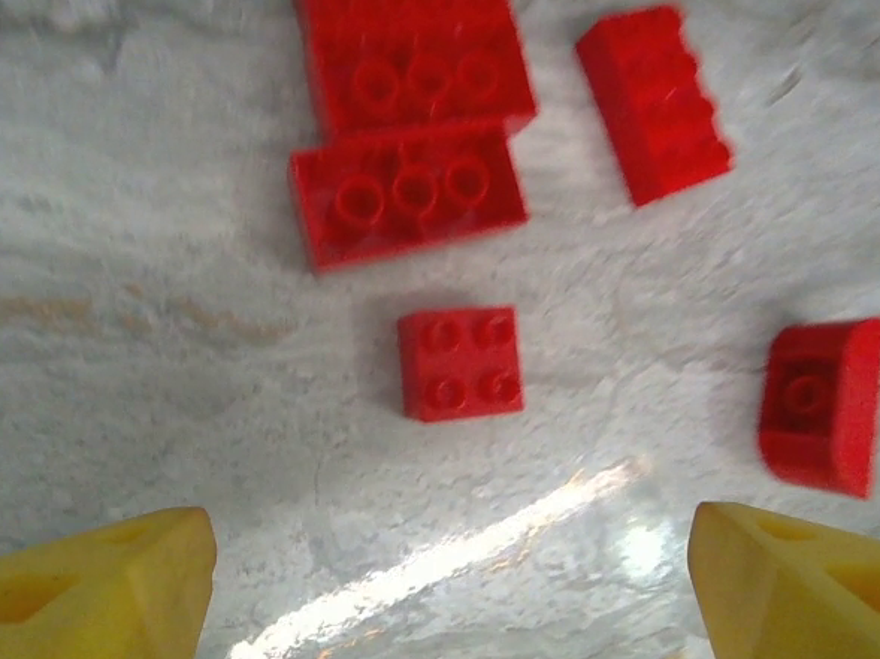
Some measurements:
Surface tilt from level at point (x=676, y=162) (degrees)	7°
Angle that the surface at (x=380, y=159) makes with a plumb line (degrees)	77°
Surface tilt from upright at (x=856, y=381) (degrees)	89°
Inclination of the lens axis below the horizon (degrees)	72°
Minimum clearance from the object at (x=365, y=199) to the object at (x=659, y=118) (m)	0.05 m
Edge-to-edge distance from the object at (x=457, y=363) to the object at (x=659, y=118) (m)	0.07 m
